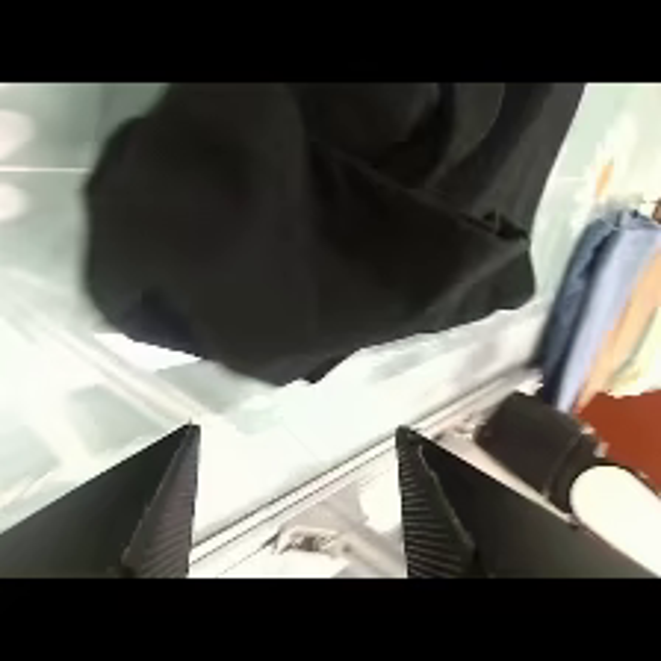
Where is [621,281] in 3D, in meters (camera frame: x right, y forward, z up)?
(0.326, 0.737, 0.063)

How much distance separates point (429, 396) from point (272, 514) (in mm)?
177

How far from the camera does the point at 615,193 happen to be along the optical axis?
693 millimetres

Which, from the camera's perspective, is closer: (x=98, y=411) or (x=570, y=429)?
(x=98, y=411)

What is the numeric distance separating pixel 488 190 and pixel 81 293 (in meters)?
0.249

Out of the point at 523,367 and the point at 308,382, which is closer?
the point at 308,382

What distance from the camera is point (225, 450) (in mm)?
340

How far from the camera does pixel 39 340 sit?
230mm

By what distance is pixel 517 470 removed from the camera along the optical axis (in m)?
0.596

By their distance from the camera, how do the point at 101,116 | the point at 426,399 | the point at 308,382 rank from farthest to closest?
the point at 426,399 > the point at 308,382 > the point at 101,116

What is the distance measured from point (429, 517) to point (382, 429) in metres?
0.393

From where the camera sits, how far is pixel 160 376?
0.282 meters

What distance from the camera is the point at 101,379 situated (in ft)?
0.843

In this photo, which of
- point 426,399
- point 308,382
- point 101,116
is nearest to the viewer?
point 101,116

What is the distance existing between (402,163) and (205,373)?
137 mm

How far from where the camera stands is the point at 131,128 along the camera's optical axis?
0.224 m

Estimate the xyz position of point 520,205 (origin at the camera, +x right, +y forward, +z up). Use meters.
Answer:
(0.146, 0.486, 0.094)

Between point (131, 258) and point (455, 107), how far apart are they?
18.3 centimetres

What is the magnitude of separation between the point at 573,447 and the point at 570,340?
0.474 ft

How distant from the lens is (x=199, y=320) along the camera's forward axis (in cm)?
27.7

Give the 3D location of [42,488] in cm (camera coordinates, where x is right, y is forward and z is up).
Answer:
(-9.5, 25.5, -5.3)

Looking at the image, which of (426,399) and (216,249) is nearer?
(216,249)

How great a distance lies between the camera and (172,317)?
0.273 m
